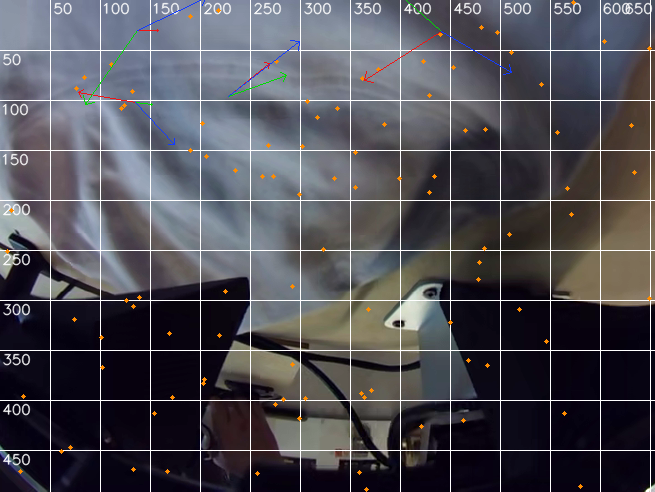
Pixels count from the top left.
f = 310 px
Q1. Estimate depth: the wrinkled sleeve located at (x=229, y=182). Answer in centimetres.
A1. ~9.5 cm

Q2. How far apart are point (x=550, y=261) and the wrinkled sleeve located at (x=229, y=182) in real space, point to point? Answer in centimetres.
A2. ~14.3 cm

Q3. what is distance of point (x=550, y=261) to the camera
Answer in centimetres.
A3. ~12.2 cm

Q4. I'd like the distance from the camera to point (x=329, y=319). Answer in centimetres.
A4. ~17.7 cm

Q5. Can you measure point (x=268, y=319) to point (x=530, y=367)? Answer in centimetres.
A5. ~13.9 cm

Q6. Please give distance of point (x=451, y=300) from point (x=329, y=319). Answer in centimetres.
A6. ~8.9 cm

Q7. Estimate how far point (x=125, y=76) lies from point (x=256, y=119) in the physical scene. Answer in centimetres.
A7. ~4.2 cm

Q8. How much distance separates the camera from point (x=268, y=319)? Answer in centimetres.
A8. ~17.1 cm

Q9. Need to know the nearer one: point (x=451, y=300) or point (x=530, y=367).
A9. point (x=530, y=367)

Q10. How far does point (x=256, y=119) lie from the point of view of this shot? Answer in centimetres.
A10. ~7.4 cm

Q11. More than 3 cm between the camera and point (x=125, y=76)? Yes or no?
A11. yes

